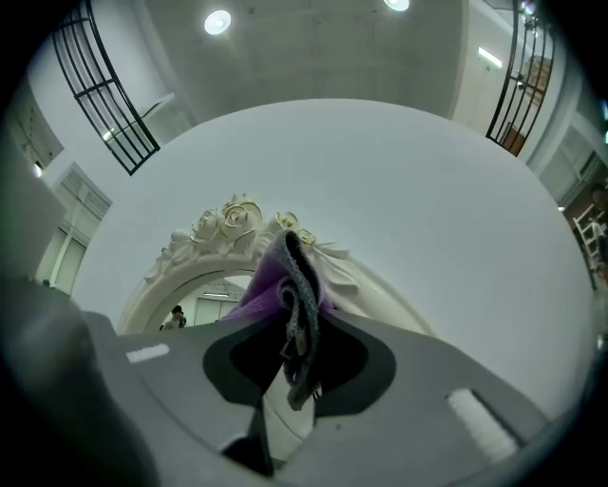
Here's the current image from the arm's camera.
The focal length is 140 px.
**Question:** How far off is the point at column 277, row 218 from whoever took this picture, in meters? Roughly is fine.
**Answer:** Approx. 0.14 meters.

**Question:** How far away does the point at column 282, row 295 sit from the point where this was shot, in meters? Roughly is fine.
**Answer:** Approx. 0.09 meters.

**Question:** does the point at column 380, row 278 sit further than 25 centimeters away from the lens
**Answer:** No.

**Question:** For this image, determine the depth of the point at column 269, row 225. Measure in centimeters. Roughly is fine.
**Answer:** Approx. 15 centimeters.

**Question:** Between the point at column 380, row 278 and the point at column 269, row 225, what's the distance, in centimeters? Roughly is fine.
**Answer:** Approx. 12 centimeters.

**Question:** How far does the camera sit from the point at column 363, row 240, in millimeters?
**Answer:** Approx. 147 millimeters.

